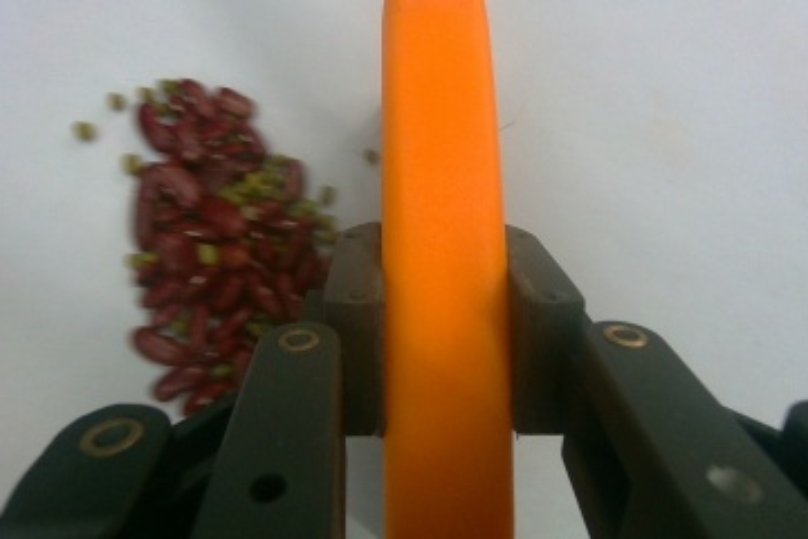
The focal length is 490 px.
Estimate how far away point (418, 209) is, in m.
0.078
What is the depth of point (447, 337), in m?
0.079
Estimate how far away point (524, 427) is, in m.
0.081
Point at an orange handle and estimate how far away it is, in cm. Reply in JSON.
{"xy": [447, 439], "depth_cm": 7.7}
